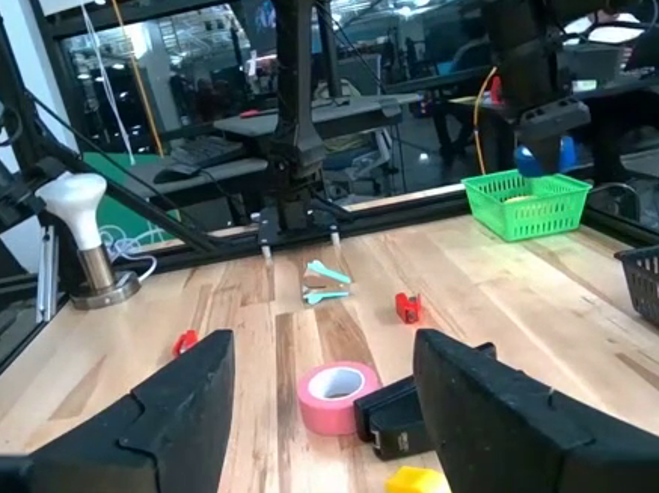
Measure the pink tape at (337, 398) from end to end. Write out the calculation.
Real size ~ 6.2 cm
Endpoints: (312, 431), (351, 362)
Size in the image = sqrt((351 - 312)**2 + (431 - 362)**2) = 79 px
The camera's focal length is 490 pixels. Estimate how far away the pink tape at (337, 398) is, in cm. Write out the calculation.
Depth = focal length * real size / size in the image = 490 * 6.2 / 79 = 38.5 cm
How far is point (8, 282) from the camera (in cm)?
79.4
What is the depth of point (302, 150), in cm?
69.1
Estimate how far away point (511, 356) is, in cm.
40.1
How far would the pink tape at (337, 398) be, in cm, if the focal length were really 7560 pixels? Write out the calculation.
Depth = focal length * real size / size in the image = 7560 * 6.2 / 79 = 593.3 cm
